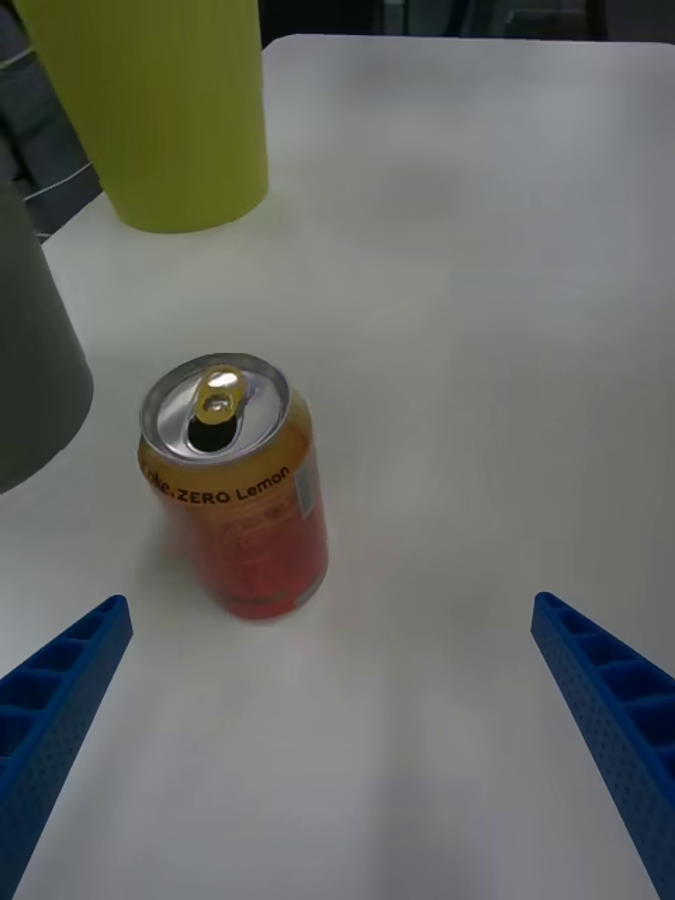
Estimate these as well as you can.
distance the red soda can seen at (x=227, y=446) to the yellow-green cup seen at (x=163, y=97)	14.6 inches
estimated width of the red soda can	2.3 inches
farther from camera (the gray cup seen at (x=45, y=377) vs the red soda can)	the gray cup
